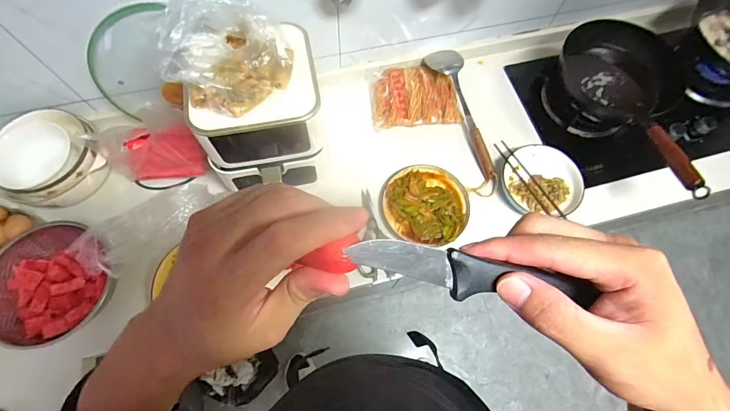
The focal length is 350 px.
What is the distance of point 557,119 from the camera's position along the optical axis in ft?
3.104

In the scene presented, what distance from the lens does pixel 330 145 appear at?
84.3cm

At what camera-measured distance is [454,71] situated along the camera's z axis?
36.41 inches

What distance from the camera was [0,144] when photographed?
2.373 ft

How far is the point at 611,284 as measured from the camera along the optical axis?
18.1 cm

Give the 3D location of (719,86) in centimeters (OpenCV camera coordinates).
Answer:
(102.5, -34.5, 102.4)

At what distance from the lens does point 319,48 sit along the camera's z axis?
83.9 centimetres

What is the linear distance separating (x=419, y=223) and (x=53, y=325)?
753 millimetres

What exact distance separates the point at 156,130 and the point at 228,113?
0.804 ft

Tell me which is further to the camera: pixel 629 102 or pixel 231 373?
pixel 231 373

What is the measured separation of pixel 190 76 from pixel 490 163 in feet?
2.196

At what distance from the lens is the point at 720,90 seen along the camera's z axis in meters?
1.027

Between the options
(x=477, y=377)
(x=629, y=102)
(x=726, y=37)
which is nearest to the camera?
(x=629, y=102)

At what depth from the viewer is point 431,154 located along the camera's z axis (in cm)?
88.5

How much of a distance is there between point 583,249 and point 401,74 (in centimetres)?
86.3

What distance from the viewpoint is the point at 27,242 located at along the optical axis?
730mm

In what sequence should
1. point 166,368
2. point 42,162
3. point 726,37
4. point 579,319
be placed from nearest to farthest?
point 579,319, point 166,368, point 42,162, point 726,37

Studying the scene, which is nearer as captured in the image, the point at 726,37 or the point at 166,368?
the point at 166,368

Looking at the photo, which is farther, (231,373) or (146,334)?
(231,373)

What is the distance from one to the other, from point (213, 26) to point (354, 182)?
41.8 cm

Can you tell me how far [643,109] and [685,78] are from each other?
318mm

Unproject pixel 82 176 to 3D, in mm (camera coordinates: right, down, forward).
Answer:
(-613, -63, 769)

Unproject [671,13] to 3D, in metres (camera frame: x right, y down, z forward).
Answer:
(0.921, -0.577, 1.063)
